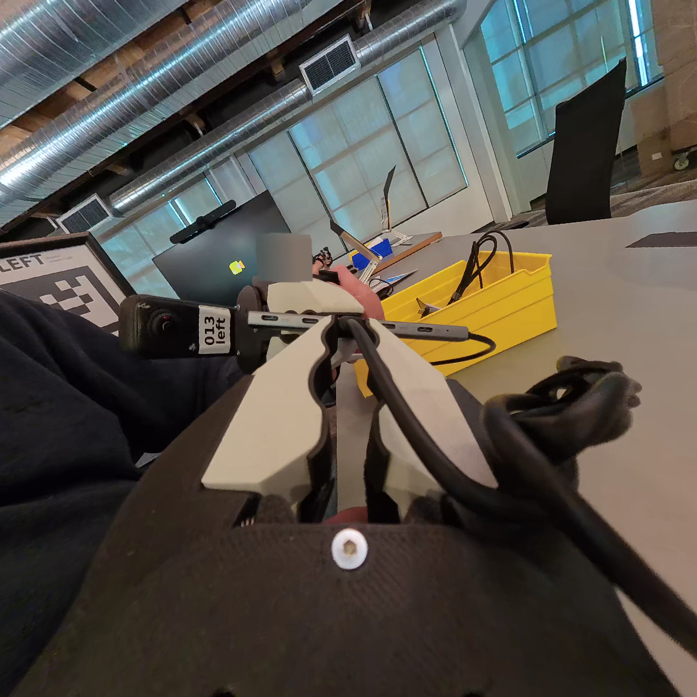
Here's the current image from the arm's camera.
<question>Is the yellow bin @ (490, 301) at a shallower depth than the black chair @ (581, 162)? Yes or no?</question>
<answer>Yes.</answer>
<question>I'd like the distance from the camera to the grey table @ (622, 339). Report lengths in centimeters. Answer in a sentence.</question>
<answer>As far as I can tell, the grey table @ (622, 339) is 32.6 cm from the camera.</answer>
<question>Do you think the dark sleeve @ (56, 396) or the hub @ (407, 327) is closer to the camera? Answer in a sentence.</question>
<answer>Comparing the dark sleeve @ (56, 396) with the hub @ (407, 327), the nearer to the camera is the hub.</answer>
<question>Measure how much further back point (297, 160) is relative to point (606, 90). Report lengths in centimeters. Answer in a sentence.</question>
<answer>The camera's distance to point (297, 160) is greater than its distance to point (606, 90) by 381.3 cm.</answer>
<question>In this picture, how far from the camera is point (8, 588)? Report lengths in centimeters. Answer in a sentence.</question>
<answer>As far as I can tell, point (8, 588) is 17.1 cm from the camera.</answer>
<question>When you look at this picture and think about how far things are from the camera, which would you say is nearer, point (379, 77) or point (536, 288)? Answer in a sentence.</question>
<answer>Weighing point (379, 77) against point (536, 288) for camera distance, the nearer is point (536, 288).</answer>
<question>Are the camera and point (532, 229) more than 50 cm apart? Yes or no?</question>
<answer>Yes.</answer>
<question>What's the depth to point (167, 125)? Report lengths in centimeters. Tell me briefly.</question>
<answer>The range from the camera to point (167, 125) is 346.4 cm.</answer>
